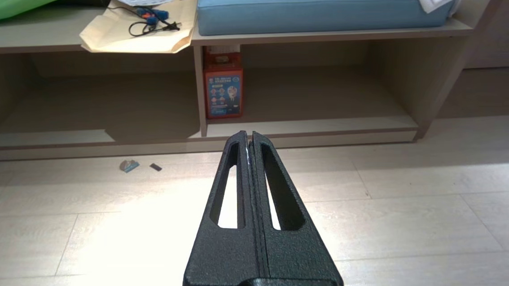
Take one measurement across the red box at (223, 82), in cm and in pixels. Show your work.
Real size ≈ 22.9 cm
Edge pixels: (223, 54), (223, 117)
Size in the image = 117 − 54 = 63 px
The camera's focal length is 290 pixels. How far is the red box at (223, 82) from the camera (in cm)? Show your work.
Depth = focal length × real size / size in the image = 290 × 22.9 / 63 = 105.4 cm
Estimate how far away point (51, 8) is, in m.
1.005
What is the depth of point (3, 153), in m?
1.036
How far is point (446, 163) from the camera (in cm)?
103.0
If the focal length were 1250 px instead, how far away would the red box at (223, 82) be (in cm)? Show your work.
Depth = focal length × real size / size in the image = 1250 × 22.9 / 63 = 454.4 cm
